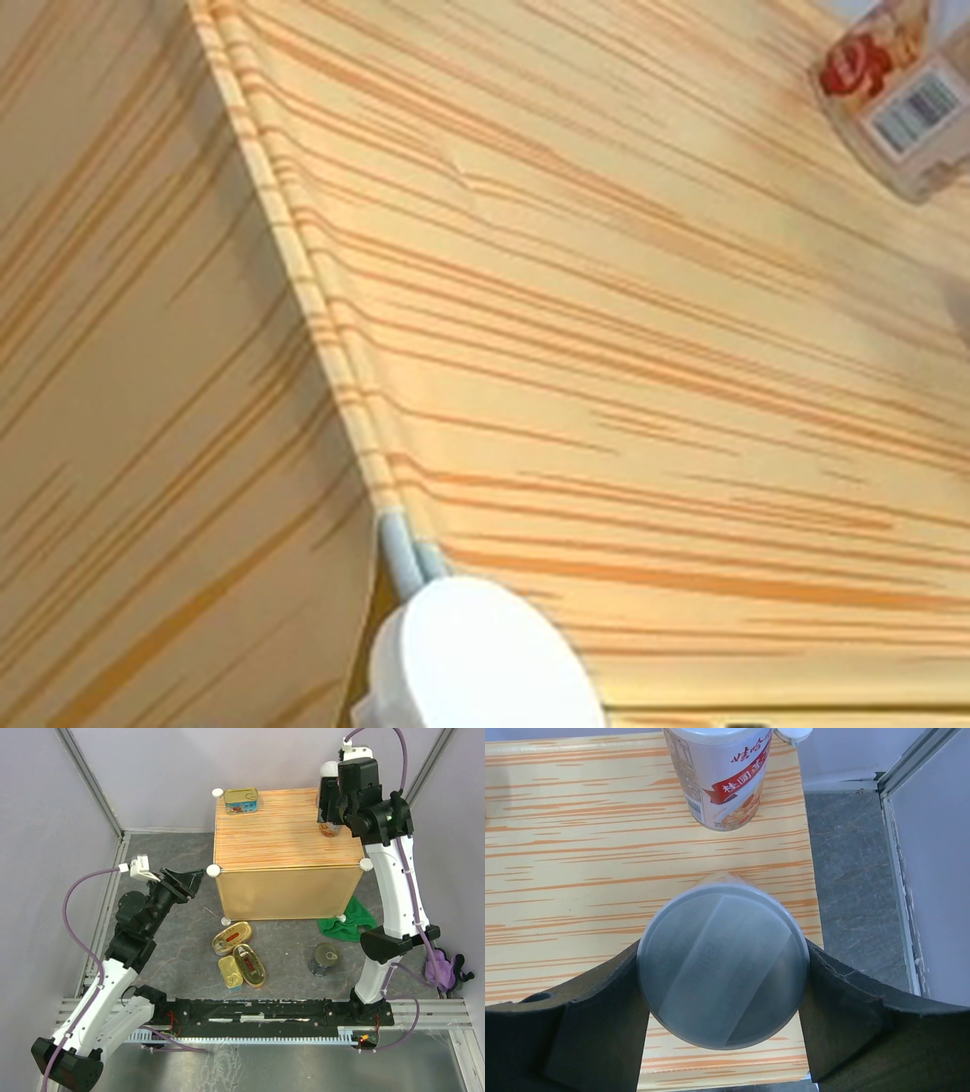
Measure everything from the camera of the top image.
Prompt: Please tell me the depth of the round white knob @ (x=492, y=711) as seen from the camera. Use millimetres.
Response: 179

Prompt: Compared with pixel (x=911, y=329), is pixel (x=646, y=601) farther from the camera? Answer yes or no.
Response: No

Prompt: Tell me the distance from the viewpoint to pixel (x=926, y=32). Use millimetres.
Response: 500

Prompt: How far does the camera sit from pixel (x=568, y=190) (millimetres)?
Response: 320

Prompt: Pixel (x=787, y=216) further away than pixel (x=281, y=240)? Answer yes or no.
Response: Yes

